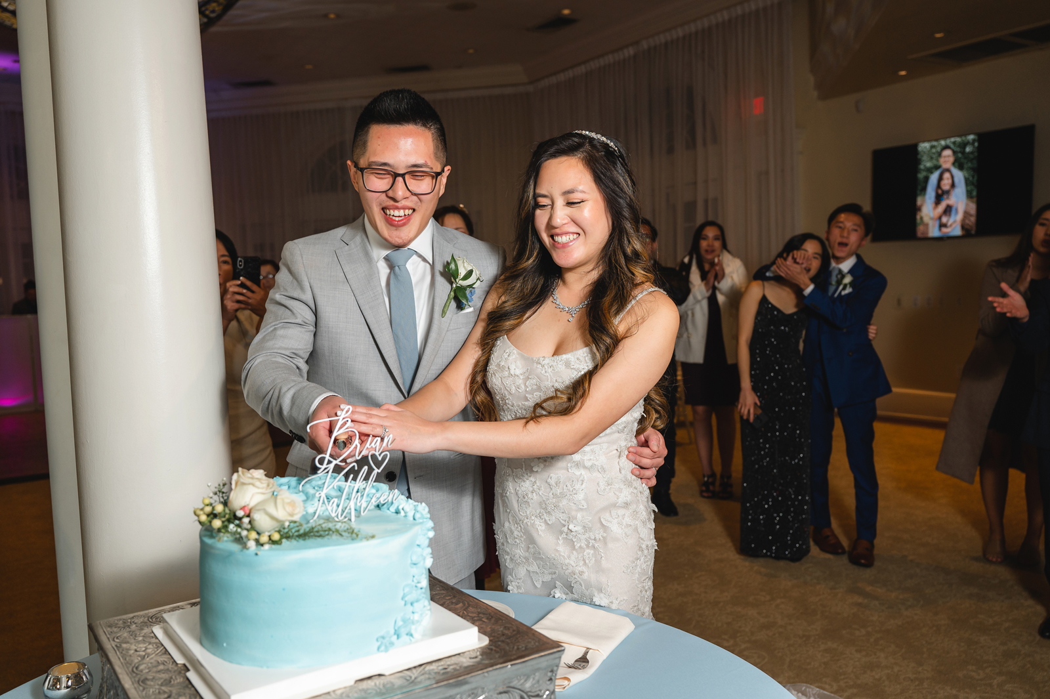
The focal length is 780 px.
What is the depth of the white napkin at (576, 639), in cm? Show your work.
Opposite edges: (555, 687), (634, 626)
Physical size: about 16.6 cm
Apparent size = sqrt((634 - 555)^2 + (687 - 626)^2) = 100 px
Depth = focal length * physical size / apparent size = 780 * 16.6 / 100 = 129.5 cm
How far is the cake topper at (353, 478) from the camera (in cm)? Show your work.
Opposite edges: (351, 405), (351, 523)
Physical size: about 17.2 cm
Apparent size = 523 - 405 = 118 px
Depth = focal length * physical size / apparent size = 780 * 17.2 / 118 = 113.7 cm
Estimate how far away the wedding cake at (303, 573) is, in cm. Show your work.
Opposite edges: (199, 563), (432, 563)
Physical size: about 28.2 cm
Apparent size = 432 - 199 = 233 px
Depth = focal length * physical size / apparent size = 780 * 28.2 / 233 = 94.4 cm
